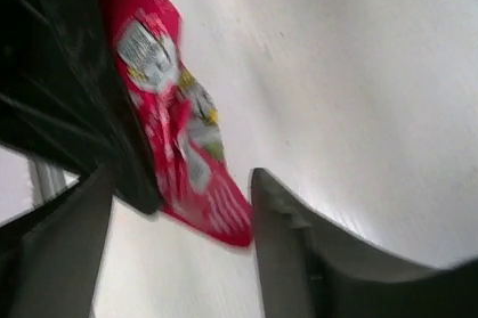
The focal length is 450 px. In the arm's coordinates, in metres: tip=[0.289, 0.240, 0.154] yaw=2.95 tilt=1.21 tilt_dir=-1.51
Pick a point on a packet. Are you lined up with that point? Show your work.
Packet: at (175, 109)
Where the gripper would land if it went straight down: (210, 184)
Error right in the picture ≈ -0.004 m
Error up in the picture ≈ 0.024 m
Picture right, in the arm's axes = (cos(yaw), sin(yaw)) = (cos(2.95), sin(2.95)) = (-0.982, 0.190)
Picture up, in the arm's axes = (-sin(yaw), cos(yaw)) = (-0.190, -0.982)
Move = error right × picture right + error up × picture up = -0.004 × (-0.982, 0.190) + 0.024 × (-0.190, -0.982) = (-0.001, -0.024) m
Goal = tip + move = (0.289, 0.240) + (-0.001, -0.024) = (0.288, 0.216) m
Distance to move = √((-0.001)² + (-0.024)²) = 0.024 m
Lined up (within 0.02 m)? 0.024 ≥ 0.02, so no
